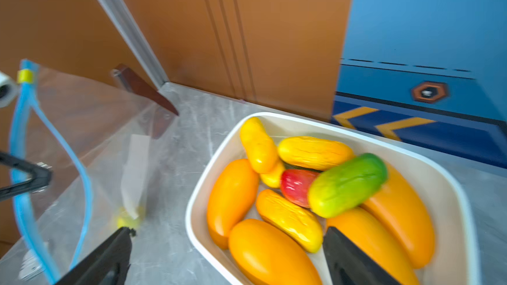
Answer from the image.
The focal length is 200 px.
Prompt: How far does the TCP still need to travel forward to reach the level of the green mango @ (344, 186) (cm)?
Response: 14.8 cm

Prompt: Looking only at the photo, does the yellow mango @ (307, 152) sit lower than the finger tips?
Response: no

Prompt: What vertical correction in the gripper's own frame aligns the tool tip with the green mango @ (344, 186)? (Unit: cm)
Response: 10.4 cm down

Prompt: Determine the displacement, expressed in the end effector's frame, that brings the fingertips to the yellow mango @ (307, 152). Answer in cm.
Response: 13.3 cm right, 9.5 cm down, 21.2 cm forward

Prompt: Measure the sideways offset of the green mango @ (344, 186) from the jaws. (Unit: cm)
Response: 16.3 cm right

